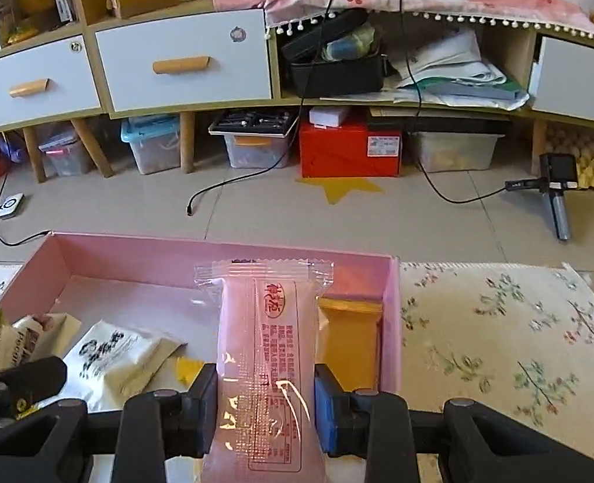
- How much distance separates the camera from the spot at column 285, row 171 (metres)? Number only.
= 1.021
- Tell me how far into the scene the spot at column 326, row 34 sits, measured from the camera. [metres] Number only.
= 0.764
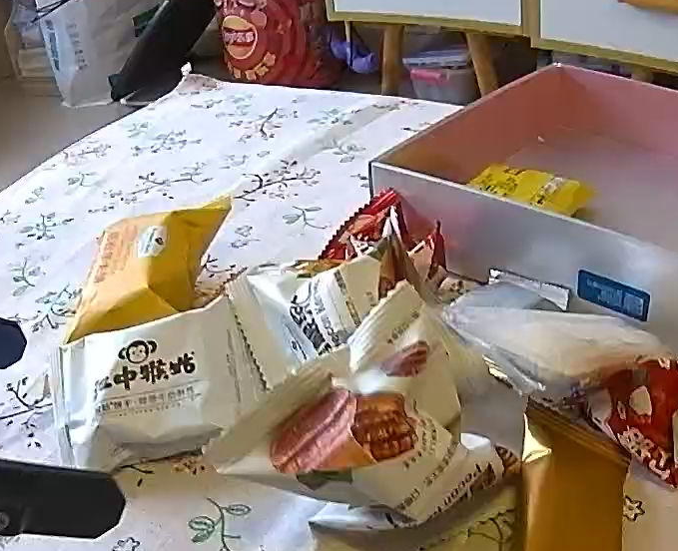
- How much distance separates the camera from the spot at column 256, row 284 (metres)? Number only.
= 0.288
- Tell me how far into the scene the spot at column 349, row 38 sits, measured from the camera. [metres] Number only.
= 1.391
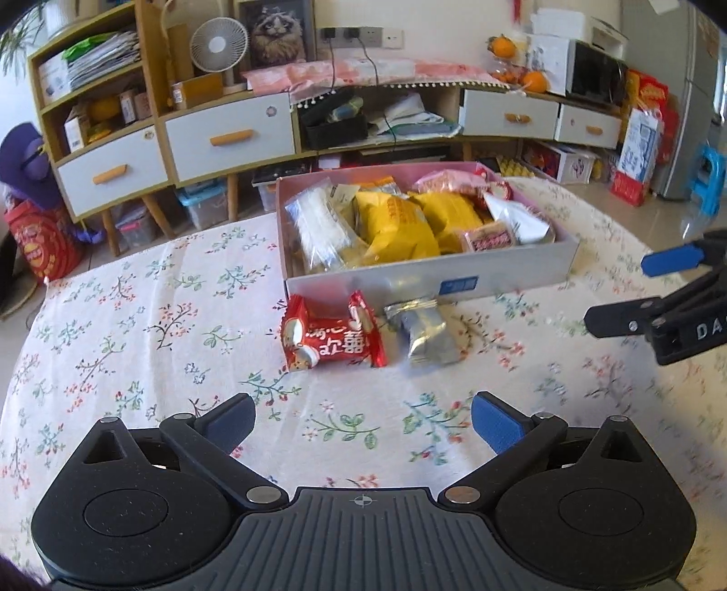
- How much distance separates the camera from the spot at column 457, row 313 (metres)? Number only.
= 0.253
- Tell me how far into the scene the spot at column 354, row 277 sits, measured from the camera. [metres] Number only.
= 0.221
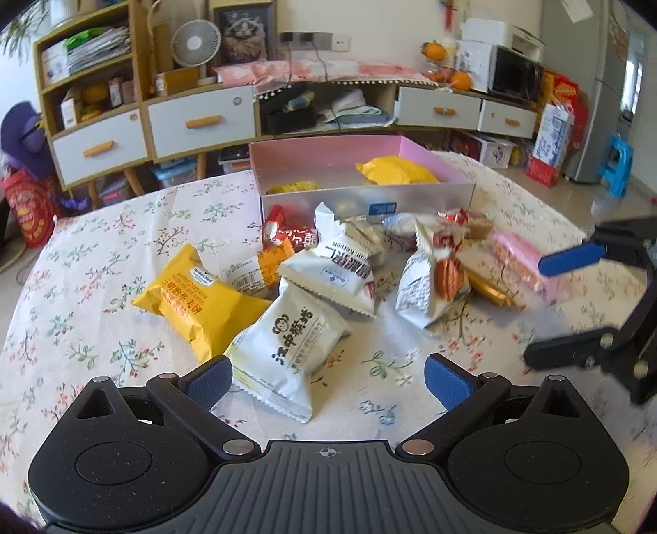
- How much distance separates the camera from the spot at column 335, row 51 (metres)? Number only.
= 1.070
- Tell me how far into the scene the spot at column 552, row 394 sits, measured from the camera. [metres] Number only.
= 0.074
